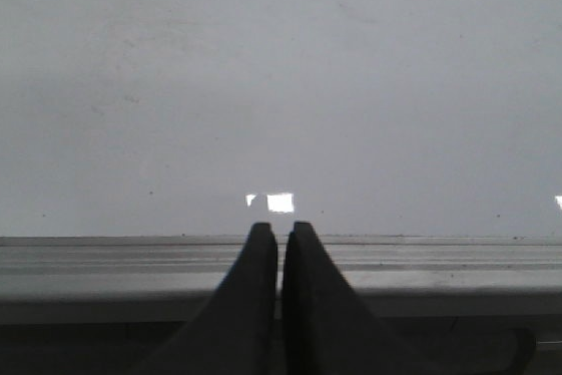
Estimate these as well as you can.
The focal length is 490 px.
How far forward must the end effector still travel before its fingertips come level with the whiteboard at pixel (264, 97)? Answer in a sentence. The along-axis distance from the fingertips to the whiteboard at pixel (264, 97) works out to 0.081 meters.
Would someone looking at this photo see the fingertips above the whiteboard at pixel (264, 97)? No.
